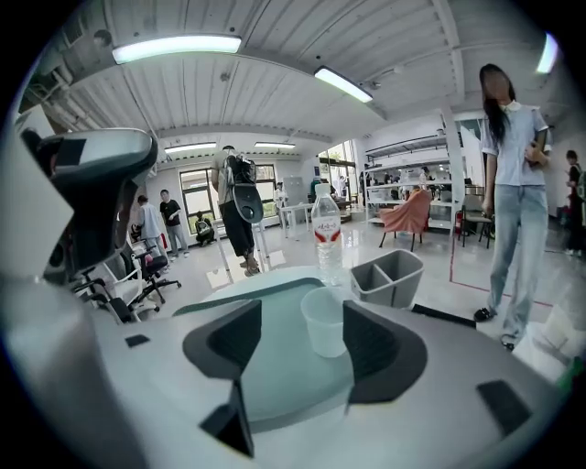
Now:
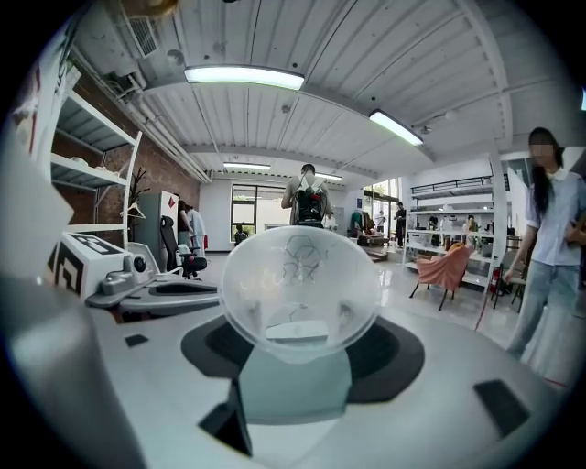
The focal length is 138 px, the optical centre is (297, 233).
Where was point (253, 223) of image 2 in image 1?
[210, 210]
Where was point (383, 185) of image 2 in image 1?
[338, 151]
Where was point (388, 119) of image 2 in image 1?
[335, 76]
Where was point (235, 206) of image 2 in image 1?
[187, 196]
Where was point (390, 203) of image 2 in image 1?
[347, 168]
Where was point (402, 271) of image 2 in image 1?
[368, 227]
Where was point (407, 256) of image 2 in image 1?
[370, 212]
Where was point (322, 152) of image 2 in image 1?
[270, 120]
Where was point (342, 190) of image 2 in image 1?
[298, 160]
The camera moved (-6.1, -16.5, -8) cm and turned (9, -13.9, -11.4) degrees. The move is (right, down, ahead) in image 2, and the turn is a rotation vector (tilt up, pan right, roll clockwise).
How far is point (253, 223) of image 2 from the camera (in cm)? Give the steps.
In image 1: (210, 210)
Lens distortion: too large to triangulate
Estimated depth ≈ 504.9 cm
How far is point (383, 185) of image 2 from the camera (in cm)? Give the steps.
In image 1: (338, 151)
Lens distortion: too large to triangulate
Estimated depth ≈ 560.0 cm
